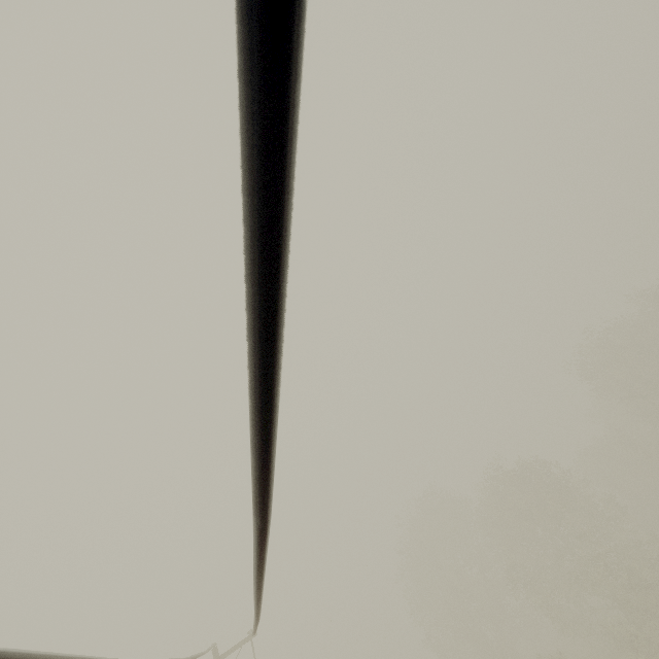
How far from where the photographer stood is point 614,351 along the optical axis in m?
29.9

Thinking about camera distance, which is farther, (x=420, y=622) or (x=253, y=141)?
(x=420, y=622)

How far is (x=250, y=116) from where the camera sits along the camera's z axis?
41 cm

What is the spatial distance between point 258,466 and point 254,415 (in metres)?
0.28

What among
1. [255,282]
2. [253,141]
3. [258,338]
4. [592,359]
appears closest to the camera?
[253,141]

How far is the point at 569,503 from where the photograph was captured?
1019 inches

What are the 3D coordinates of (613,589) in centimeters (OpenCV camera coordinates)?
(1894, 1736, 2200)

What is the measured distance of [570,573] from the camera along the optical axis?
25.2m

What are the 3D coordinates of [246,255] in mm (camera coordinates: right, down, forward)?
(-136, -121, 542)

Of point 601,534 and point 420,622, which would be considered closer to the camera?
point 601,534

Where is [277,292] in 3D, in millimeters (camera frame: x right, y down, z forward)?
(-93, -65, 588)

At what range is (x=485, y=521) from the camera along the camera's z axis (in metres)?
30.1

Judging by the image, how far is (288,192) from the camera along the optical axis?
1.60 feet

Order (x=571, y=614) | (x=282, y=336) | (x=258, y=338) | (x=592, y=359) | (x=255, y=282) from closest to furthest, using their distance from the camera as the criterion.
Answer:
(x=255, y=282) < (x=258, y=338) < (x=282, y=336) < (x=571, y=614) < (x=592, y=359)

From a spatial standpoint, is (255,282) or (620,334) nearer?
(255,282)

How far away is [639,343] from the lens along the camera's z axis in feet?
96.6

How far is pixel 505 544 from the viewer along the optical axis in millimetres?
29844

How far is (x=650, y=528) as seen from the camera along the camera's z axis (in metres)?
34.2
